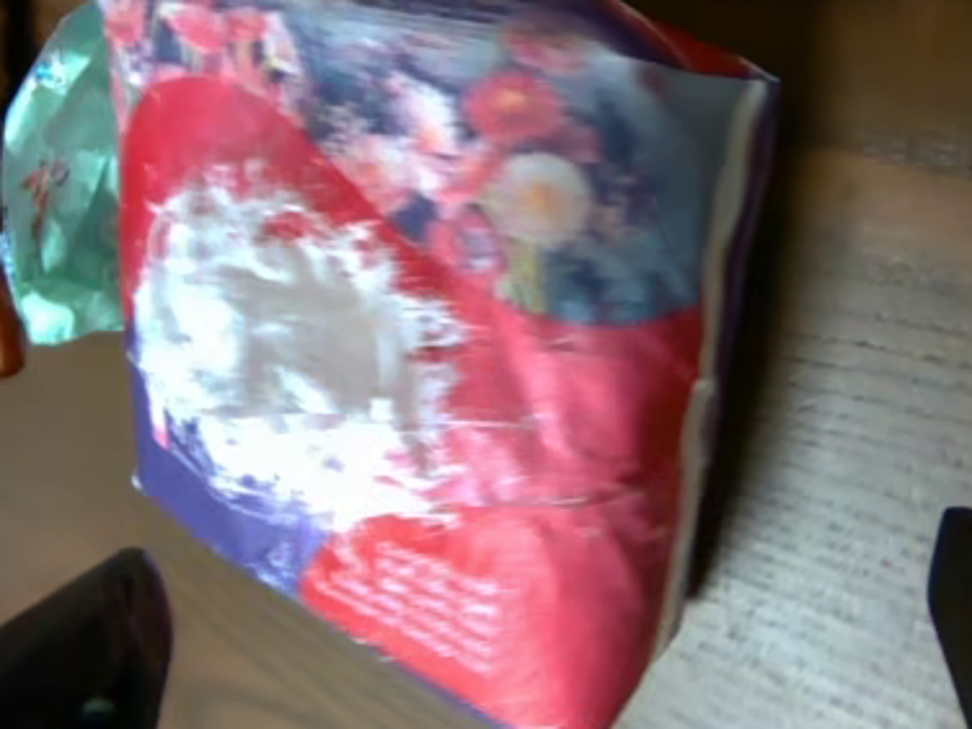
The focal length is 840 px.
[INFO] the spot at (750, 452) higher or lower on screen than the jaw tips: Higher
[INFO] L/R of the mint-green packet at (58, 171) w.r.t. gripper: Left
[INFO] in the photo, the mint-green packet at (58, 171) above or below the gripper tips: Above
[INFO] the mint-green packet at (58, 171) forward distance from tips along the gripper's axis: 13.7 centimeters
